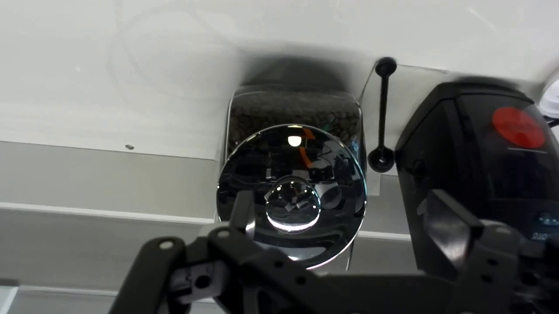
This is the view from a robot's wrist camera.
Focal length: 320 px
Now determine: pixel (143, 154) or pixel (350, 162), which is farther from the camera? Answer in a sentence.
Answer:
Comparing how far pixel (143, 154) and pixel (350, 162) are from the camera, the farther is pixel (143, 154).
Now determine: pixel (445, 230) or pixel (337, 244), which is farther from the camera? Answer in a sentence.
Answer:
Comparing how far pixel (445, 230) and pixel (337, 244) are from the camera, the farther is pixel (337, 244).
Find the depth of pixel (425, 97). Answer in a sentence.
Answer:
Along the camera's viewing axis, pixel (425, 97) is 37.5 centimetres out.
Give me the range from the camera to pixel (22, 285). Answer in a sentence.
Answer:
Measured from the camera, pixel (22, 285) is 39.3 centimetres away.
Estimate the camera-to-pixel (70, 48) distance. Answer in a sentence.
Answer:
Along the camera's viewing axis, pixel (70, 48) is 34.5 centimetres out.
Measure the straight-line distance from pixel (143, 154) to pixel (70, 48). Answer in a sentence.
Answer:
Between pixel (143, 154) and pixel (70, 48), the distance is 18.7 centimetres.
